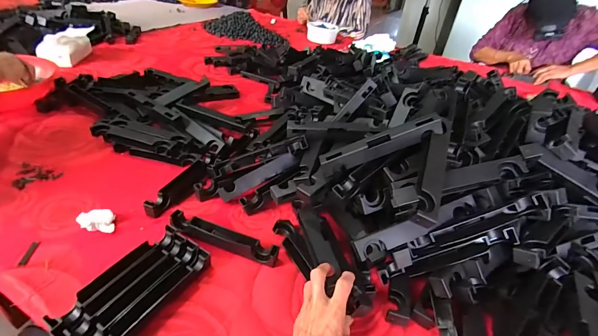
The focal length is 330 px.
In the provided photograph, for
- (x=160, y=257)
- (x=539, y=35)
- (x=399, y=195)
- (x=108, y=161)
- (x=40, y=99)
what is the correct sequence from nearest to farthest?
(x=399, y=195), (x=160, y=257), (x=108, y=161), (x=40, y=99), (x=539, y=35)

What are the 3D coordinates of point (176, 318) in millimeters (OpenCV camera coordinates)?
(-171, 211, 455)

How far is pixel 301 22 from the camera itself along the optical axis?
1943mm

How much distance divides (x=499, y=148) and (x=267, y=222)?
44.2cm

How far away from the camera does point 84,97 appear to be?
2.761 feet

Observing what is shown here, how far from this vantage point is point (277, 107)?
0.909 m

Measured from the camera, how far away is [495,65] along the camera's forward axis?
5.268 feet

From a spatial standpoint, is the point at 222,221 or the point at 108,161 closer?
the point at 222,221

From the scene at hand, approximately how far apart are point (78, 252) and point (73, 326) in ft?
0.470

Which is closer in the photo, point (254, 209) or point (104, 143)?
point (254, 209)

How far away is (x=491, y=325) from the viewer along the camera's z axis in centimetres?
46.7

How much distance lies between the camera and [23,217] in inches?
22.63

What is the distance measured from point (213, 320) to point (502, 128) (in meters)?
0.581

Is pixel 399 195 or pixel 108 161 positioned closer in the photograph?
pixel 399 195

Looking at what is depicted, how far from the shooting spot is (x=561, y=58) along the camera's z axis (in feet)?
4.710

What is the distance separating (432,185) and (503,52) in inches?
58.35

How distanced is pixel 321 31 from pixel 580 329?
160.1cm

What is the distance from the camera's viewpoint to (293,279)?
1.704 ft

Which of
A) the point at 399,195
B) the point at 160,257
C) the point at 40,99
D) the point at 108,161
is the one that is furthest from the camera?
the point at 40,99

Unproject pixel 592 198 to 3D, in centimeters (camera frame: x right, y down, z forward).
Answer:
(51.5, 5.3, 57.2)

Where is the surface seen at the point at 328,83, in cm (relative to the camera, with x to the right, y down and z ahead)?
(7.6, -21.7, 83.2)

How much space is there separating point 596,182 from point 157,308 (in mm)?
742

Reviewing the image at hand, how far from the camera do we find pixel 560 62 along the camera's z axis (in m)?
1.452
